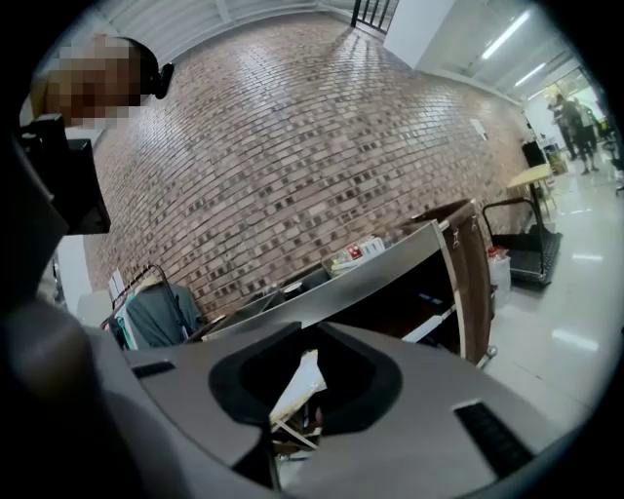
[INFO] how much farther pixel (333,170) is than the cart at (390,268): 0.50 m
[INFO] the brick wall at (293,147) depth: 0.83 m
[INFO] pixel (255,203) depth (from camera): 0.83 m
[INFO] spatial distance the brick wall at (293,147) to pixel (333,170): 0.30 m
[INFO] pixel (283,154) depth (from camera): 0.83 m
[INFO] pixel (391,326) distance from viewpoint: 0.47 m
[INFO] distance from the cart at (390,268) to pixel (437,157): 1.25 m
